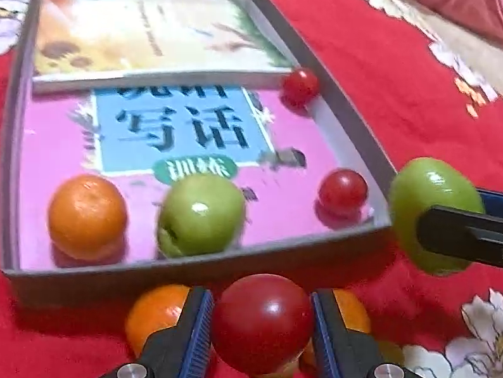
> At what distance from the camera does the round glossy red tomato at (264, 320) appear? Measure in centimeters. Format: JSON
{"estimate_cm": 10.3}
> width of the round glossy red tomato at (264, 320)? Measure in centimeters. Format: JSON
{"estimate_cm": 2.9}
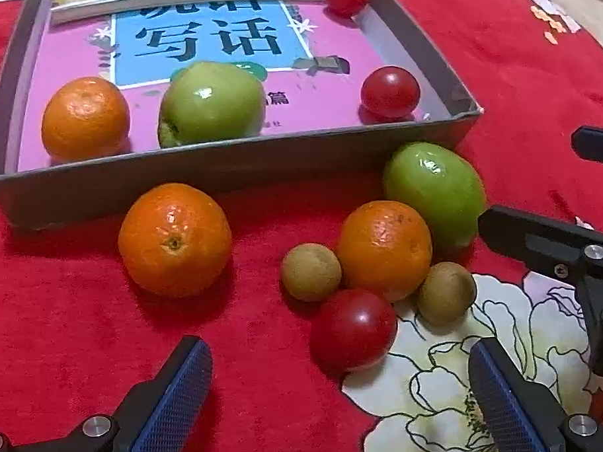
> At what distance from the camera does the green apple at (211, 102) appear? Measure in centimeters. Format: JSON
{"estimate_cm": 13.8}
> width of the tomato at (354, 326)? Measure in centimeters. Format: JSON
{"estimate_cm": 3.1}
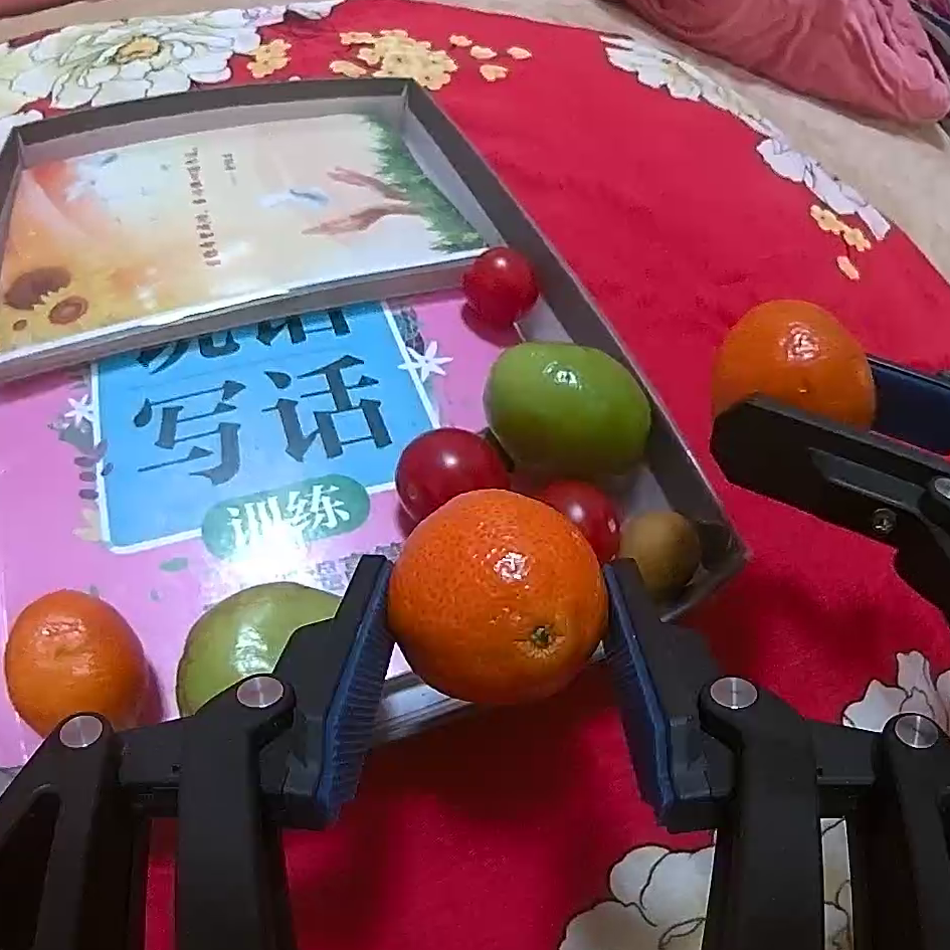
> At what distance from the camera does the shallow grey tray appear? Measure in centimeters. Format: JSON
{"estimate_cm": 19.3}
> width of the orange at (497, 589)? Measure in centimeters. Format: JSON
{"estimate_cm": 3.8}
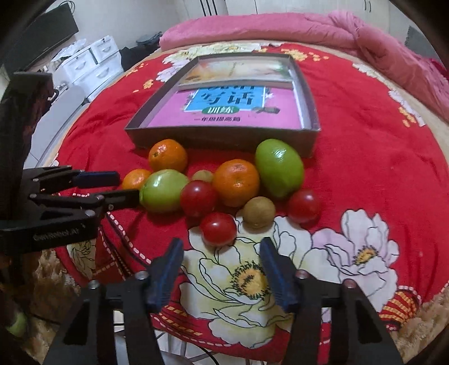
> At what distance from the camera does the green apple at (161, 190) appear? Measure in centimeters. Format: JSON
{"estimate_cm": 14.2}
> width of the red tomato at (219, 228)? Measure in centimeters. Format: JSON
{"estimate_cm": 2.7}
